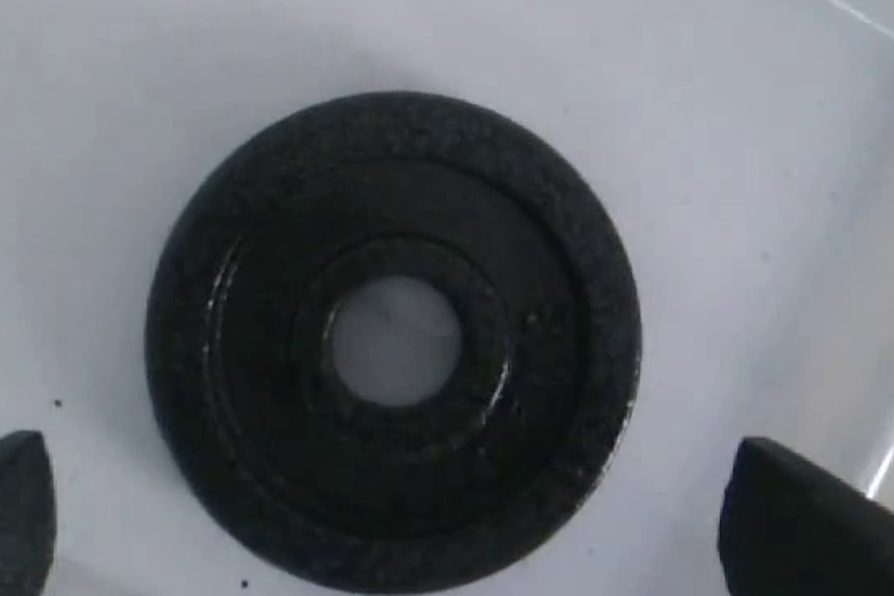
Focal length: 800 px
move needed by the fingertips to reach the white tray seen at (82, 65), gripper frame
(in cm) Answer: 6.1 centimetres to the left, 5.5 centimetres up and 6.1 centimetres forward
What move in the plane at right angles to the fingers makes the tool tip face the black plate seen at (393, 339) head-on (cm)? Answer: 0.1 centimetres to the left and 0.4 centimetres up
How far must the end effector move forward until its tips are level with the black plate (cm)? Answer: 4.5 centimetres
